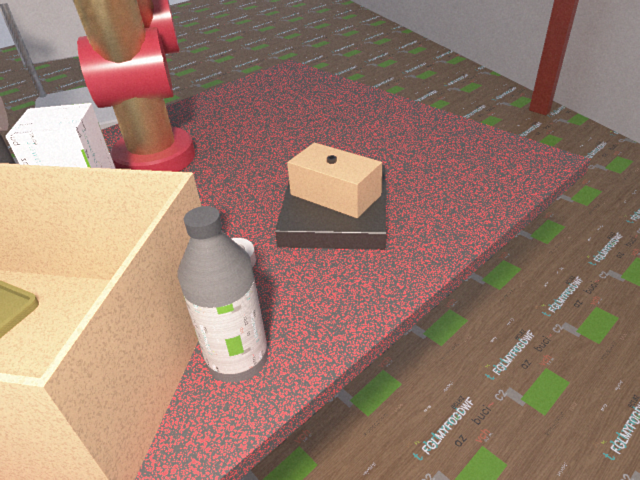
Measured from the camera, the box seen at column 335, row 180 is 65.1 cm away.
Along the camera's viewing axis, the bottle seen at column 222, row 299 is 43.4 cm out.
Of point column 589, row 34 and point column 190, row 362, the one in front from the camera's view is point column 190, row 362.
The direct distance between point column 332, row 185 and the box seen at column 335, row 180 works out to 1.1 cm.
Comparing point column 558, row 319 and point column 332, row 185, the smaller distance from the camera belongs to point column 332, row 185.
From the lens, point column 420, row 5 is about 372.8 cm away.
